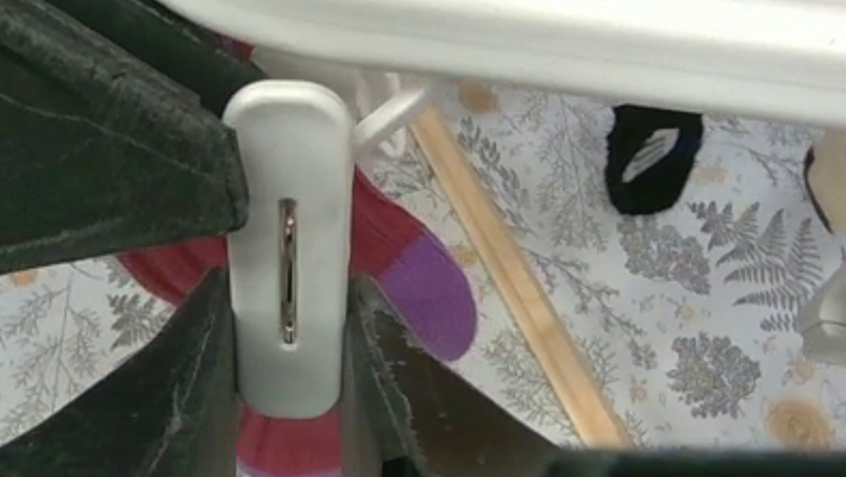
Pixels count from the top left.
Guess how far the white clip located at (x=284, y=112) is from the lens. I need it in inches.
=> ~4.2in
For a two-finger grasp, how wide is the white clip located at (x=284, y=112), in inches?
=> ~0.6in
